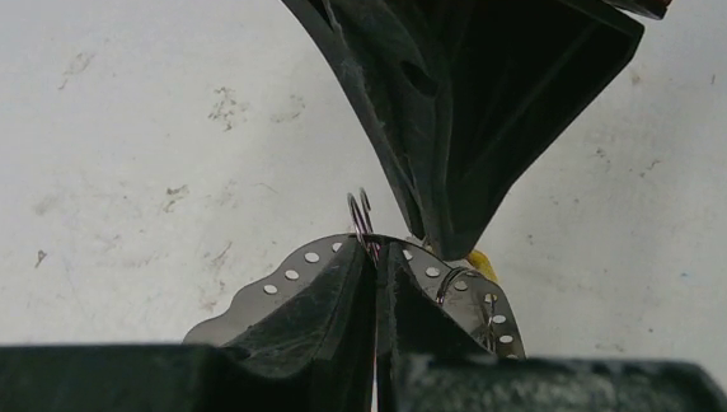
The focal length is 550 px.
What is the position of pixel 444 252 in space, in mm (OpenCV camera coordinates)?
(23, 13, 156)

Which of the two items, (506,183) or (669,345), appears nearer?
(506,183)

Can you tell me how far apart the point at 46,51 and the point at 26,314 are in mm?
222

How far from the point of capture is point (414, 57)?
3.78 inches

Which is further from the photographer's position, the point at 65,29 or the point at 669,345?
the point at 65,29

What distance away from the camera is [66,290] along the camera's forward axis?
1.149 ft

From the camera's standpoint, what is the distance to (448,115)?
0.361 ft

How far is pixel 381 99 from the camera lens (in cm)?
12.3

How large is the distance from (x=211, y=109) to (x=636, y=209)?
27.8 cm

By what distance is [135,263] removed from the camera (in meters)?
0.347

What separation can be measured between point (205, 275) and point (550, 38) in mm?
264

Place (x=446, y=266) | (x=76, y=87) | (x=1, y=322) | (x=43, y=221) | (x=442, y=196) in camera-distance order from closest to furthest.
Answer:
(x=442, y=196), (x=446, y=266), (x=1, y=322), (x=43, y=221), (x=76, y=87)

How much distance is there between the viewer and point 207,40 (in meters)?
0.414

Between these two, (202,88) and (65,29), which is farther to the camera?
(65,29)

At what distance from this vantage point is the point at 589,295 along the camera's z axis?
275 millimetres

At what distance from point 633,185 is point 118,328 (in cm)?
30.5

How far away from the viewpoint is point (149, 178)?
1.221 ft

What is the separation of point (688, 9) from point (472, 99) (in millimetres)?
294

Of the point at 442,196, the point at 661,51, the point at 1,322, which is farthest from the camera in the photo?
the point at 1,322

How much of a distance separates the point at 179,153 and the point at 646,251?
293mm

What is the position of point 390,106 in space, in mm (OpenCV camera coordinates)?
(6, -23, 125)

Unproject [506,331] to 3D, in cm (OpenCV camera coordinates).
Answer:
(4.3, 3.7, 16.2)

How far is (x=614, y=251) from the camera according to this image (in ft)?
0.923
